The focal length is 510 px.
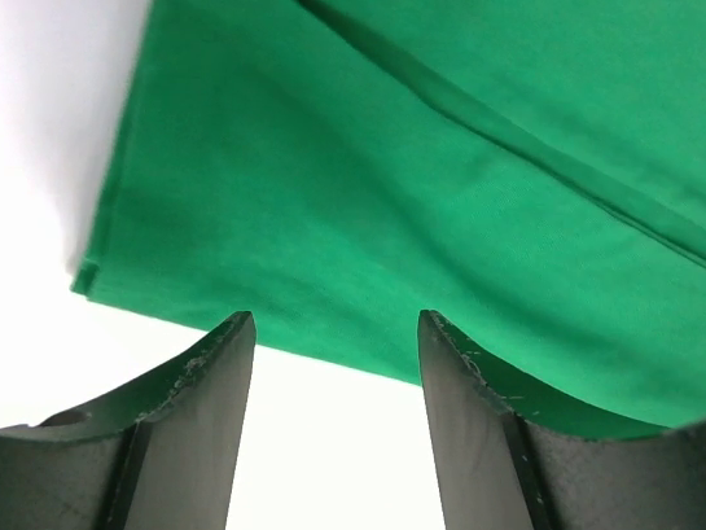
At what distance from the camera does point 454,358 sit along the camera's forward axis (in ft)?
0.35

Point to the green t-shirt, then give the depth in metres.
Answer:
(439,169), 0.173 metres

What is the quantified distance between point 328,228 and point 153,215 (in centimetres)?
5.7

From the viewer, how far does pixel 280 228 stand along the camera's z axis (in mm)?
171

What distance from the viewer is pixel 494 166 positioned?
17.7 cm

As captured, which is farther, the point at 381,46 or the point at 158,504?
the point at 381,46

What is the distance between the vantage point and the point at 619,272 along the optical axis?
8.51 inches

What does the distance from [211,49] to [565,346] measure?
188 mm

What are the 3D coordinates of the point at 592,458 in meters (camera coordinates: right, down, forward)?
(0.023, 0.019, 0.049)

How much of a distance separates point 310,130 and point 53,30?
7.3 cm

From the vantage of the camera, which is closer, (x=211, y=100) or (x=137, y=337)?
(x=211, y=100)

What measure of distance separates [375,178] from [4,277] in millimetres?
125

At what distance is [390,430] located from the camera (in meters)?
0.24

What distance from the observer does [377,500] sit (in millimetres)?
270

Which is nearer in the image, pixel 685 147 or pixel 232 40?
pixel 232 40

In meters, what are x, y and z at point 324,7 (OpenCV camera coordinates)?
(-0.008, -0.072, 0.140)

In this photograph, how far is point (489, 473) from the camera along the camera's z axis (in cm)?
8.3

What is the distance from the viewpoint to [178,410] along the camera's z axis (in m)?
0.08
